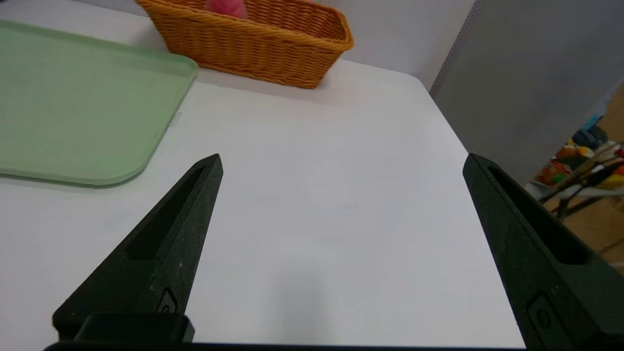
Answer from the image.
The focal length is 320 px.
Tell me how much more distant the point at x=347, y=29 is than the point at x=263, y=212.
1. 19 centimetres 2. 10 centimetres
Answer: 1
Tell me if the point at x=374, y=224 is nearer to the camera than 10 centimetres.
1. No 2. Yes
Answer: 1
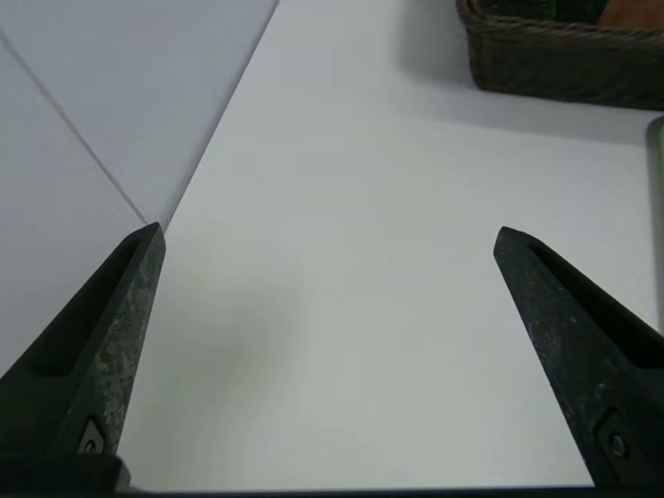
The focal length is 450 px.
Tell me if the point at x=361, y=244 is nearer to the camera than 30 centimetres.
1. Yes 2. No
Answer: 2
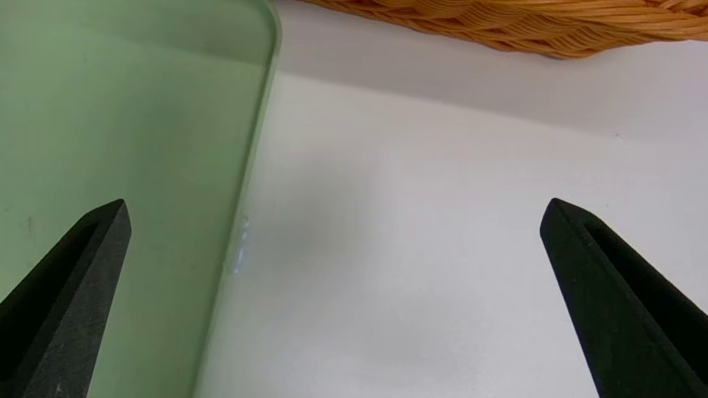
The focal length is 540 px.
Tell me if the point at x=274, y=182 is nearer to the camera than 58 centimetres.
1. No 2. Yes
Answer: 2
